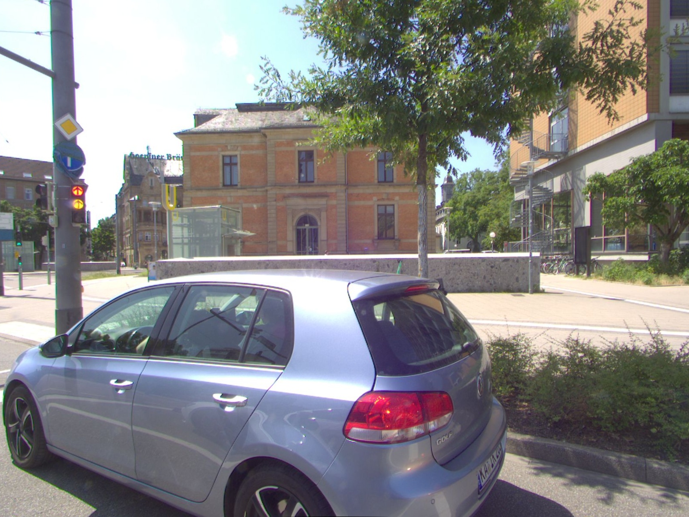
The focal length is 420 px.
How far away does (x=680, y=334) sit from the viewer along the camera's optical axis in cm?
736

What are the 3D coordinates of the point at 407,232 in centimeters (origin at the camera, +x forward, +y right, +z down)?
(3324, 487, -198)

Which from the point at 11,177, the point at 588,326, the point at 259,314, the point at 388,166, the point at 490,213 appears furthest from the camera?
the point at 11,177

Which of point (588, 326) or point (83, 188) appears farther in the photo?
point (83, 188)

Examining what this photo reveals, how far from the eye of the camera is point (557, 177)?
30.9 metres

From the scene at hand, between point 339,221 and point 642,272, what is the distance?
19.4 meters

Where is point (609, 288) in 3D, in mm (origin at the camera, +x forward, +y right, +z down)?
(16680, 10276, 1147)

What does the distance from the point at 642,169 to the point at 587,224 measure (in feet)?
26.1

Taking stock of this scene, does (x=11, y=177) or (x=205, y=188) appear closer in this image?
(x=205, y=188)

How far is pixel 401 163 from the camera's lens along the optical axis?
574 cm

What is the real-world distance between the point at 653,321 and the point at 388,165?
291 inches

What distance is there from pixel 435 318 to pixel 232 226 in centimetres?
2425

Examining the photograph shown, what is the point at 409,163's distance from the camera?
5.22 m

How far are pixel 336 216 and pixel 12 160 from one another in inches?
2986

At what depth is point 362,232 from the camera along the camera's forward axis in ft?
109

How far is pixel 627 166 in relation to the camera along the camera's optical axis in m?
23.1

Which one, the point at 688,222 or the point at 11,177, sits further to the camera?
the point at 11,177

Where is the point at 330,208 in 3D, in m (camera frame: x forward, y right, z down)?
(32.64, -1.09, -3.71)

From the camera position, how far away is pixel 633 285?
1779cm

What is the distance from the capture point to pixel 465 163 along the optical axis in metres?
5.58

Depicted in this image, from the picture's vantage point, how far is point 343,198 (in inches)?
1282

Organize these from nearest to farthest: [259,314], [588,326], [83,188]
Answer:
[259,314]
[588,326]
[83,188]

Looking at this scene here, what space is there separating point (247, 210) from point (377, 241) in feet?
34.9
